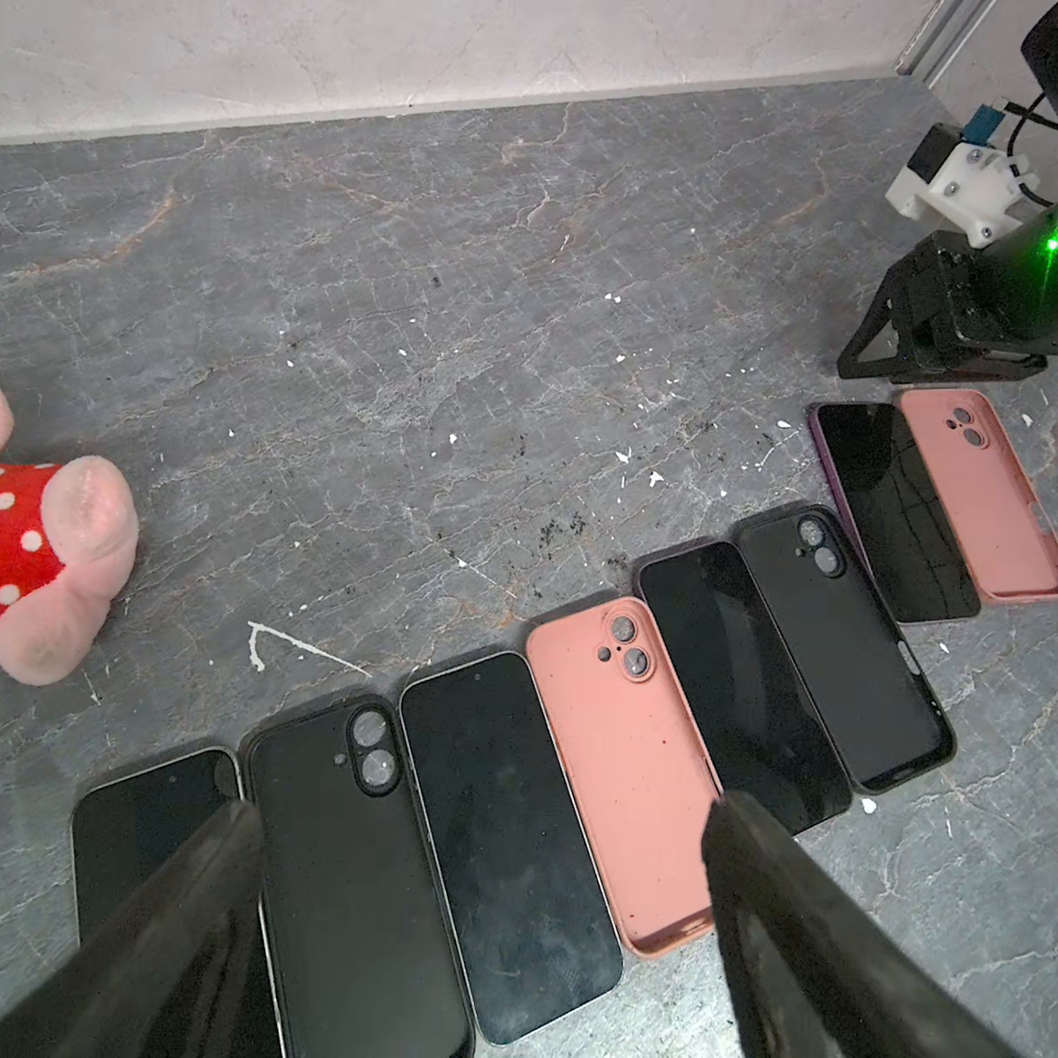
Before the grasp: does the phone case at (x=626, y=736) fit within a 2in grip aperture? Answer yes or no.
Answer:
No
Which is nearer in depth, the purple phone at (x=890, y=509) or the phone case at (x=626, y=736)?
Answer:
The phone case
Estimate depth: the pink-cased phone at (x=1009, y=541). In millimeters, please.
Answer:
398mm
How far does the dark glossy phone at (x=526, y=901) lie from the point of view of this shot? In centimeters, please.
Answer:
27.4cm
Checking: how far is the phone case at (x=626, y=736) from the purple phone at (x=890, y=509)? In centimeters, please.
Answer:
24.1cm
